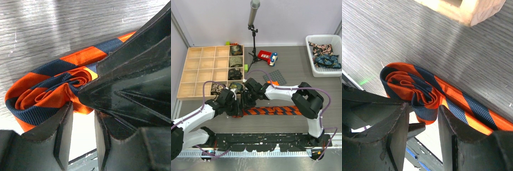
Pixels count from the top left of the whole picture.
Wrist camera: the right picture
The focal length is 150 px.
The fingertips would draw even with the loose roll at (412,87) after a forward move of 2.7 centimeters.
The left/right gap between the gripper fingers and the loose roll at (412,87) measures 1.2 centimeters to the left.
